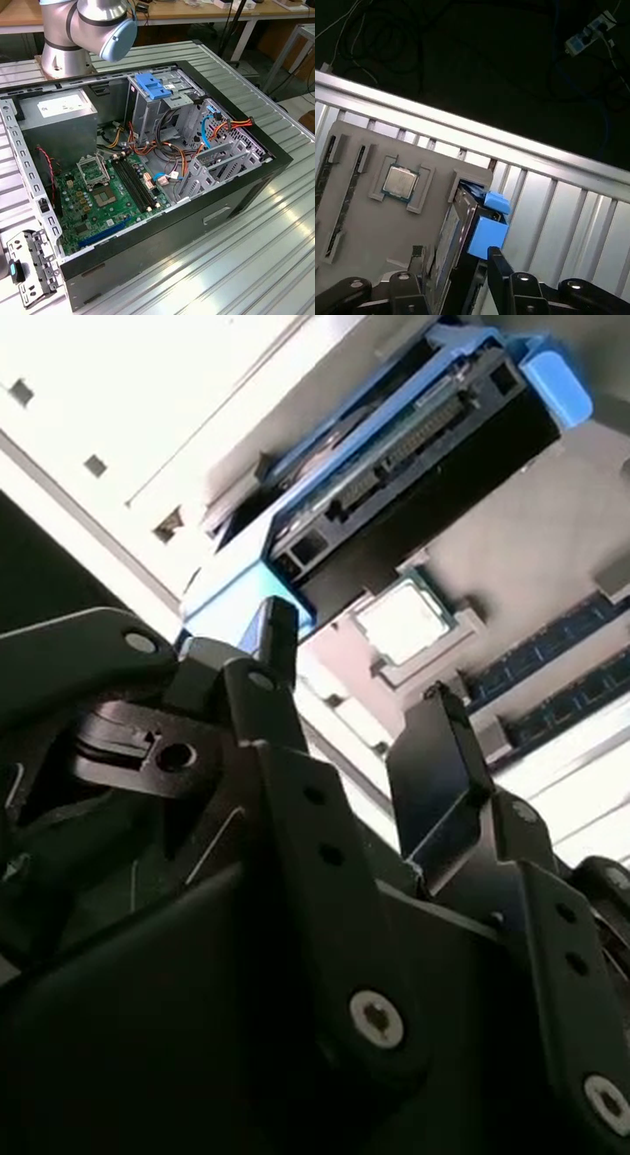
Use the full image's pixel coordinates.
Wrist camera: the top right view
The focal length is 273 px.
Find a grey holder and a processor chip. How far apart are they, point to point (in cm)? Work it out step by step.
Grey holder: at (356, 192), depth ≈ 33.2 cm
Processor chip: at (400, 183), depth ≈ 31.9 cm
Difference across the image ≈ 5.7 cm
Depth difference = 33.2 - 31.9 = 1.3 cm
Distance = √(difference across the image² + depth difference²) = √(5.7² + 1.3²) = 5.8 cm
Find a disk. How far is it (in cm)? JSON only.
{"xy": [488, 235], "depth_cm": 17.9}
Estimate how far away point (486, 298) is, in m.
0.338
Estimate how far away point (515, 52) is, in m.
1.175
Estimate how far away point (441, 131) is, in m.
0.341
